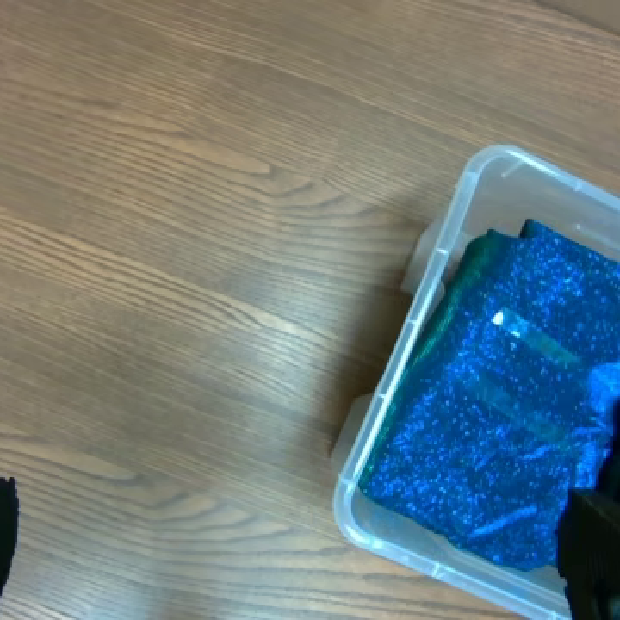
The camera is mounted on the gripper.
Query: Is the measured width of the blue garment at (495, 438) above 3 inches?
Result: Yes.
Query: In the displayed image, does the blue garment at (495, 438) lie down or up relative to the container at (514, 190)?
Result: down
